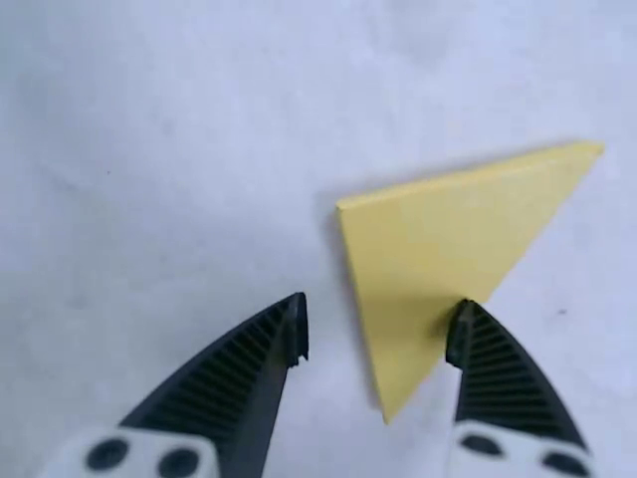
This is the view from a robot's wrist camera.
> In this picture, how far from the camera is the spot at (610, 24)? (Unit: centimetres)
11.9 centimetres.
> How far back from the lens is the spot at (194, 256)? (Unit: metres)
0.141 metres.
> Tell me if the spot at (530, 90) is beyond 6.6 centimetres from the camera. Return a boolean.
True
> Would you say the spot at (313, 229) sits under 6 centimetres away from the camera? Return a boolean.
False
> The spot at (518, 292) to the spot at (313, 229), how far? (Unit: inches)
2.7 inches.
